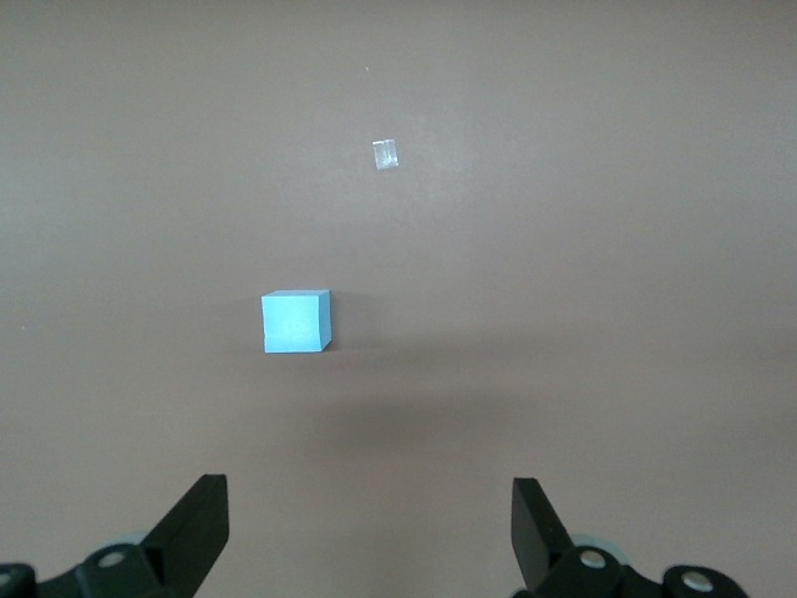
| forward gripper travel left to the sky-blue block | 33.9 centimeters |
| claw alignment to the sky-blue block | 10.0 centimeters to the left; 1.9 centimeters up |
